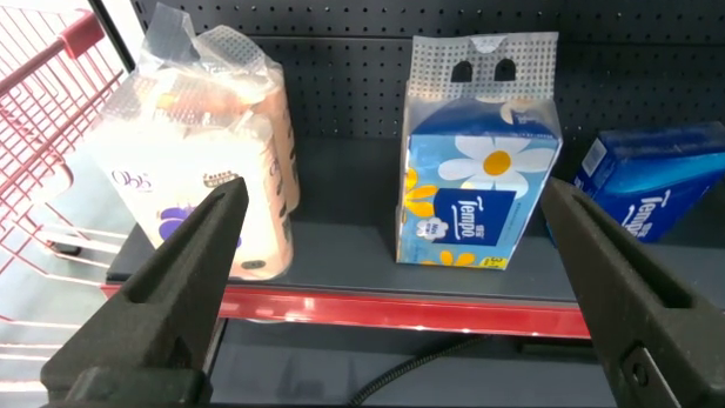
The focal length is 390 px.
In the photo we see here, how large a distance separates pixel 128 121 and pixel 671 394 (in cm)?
41.3

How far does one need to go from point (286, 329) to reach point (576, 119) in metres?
0.66

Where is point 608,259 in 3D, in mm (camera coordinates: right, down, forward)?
(59, 13, 92)

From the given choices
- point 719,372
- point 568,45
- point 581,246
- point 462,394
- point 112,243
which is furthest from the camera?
point 112,243

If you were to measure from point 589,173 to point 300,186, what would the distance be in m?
0.37

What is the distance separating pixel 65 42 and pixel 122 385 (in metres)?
0.55

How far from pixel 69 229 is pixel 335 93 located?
2.613 feet

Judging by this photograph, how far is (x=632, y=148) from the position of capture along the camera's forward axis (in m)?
0.39

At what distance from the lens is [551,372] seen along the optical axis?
0.75m

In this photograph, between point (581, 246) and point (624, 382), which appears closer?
point (624, 382)

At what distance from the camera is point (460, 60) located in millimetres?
333

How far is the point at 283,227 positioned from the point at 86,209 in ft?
2.97

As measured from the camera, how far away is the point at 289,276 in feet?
1.52

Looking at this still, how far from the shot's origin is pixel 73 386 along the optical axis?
63 mm

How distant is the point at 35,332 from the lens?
0.82 metres

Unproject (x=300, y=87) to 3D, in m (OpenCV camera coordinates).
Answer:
(-0.092, -0.174, 0.580)

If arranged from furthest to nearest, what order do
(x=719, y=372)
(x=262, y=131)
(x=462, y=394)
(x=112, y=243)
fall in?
(x=112, y=243), (x=462, y=394), (x=262, y=131), (x=719, y=372)

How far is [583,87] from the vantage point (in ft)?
1.82

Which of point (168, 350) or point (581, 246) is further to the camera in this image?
point (581, 246)

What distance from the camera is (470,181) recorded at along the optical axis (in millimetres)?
365

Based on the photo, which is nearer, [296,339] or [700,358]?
[700,358]

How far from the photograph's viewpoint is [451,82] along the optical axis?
0.34m

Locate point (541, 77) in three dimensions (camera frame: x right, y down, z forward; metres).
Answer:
(0.160, -0.113, 0.345)
